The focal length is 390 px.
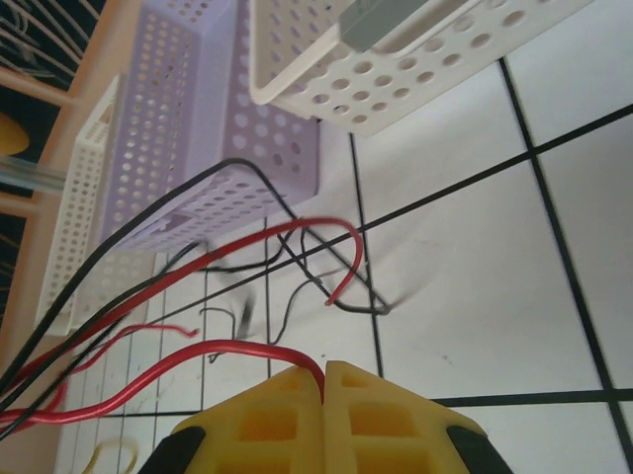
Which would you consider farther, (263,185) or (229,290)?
(229,290)

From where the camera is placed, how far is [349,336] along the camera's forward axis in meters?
0.23

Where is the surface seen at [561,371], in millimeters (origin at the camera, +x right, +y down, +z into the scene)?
(93, 50, 147)

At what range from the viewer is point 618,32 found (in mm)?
156

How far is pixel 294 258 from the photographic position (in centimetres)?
28.1

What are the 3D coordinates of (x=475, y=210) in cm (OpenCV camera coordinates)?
(7.6, -1.4, 18.6)

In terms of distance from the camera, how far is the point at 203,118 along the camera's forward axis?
46.2 centimetres

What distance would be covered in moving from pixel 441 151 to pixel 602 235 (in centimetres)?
8.7

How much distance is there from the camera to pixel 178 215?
0.30 metres

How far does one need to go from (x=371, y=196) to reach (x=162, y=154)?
0.31 m

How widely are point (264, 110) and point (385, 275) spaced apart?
12.9 centimetres

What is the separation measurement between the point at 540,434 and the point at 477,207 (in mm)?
98

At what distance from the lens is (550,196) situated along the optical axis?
6.39 inches

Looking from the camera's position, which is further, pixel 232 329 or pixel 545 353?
pixel 232 329

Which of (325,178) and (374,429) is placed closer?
(374,429)

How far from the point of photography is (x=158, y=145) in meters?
0.45

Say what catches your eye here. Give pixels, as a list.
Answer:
- red cable (227, 345)

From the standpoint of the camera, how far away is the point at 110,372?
53.5 centimetres
